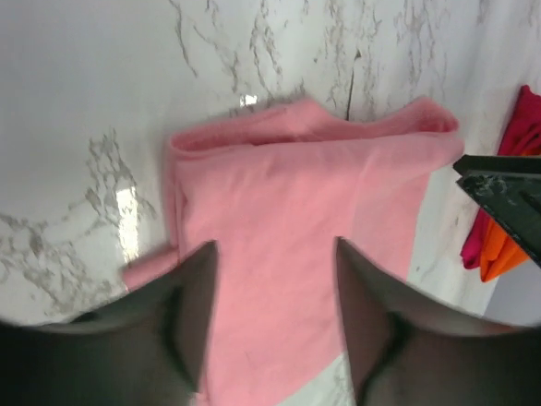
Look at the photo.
Query: Now determine: the point at (315, 174) or the point at (116, 388), which is farther from the camera?
A) the point at (315, 174)
B) the point at (116, 388)
Result: A) the point at (315, 174)
Query: Say the depth of the point at (203, 269).
A) 9.1 inches
B) 4.7 inches
Result: B) 4.7 inches
Query: Depth reading at the point at (488, 36)?
A) 12.5 inches
B) 20.8 inches
Result: A) 12.5 inches
